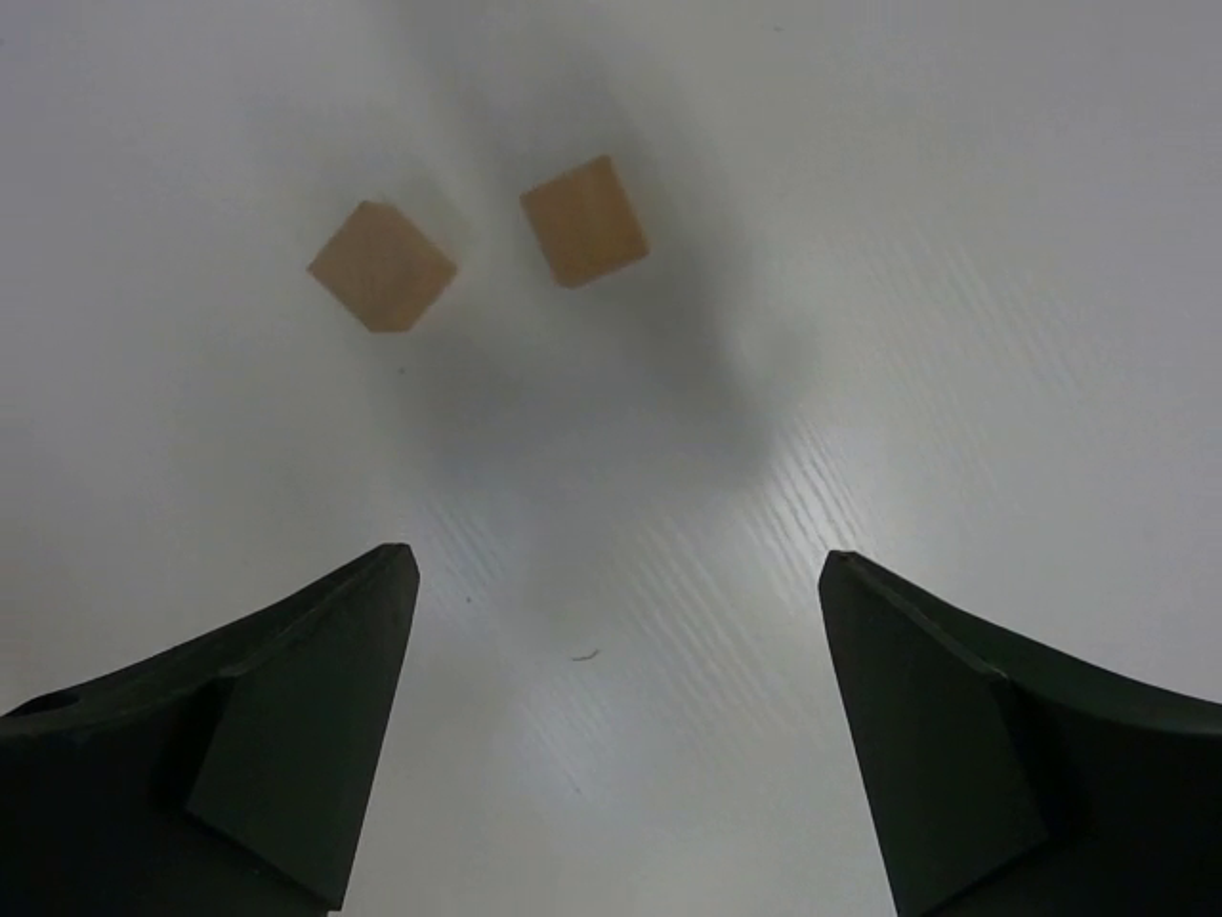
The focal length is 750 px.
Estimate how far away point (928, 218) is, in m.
0.247
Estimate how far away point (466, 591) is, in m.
0.283
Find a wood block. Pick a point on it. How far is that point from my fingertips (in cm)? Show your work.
Where the fingertips would meet: at (610, 577), depth: about 14.9 cm
Wood block: at (587, 228), depth: about 22.8 cm
Ahead = object depth - fingertip depth = 22.8 - 14.9 = 7.9 cm
Right of the fingertips: about -0.9 cm
Down from the fingertips: about -9.4 cm
Total distance = sqrt(ahead^2 + right^2 + down^2) = sqrt(7.9^2 + (-0.9)^2 + (-9.4)^2) = 12.3 cm
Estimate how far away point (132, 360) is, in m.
0.274
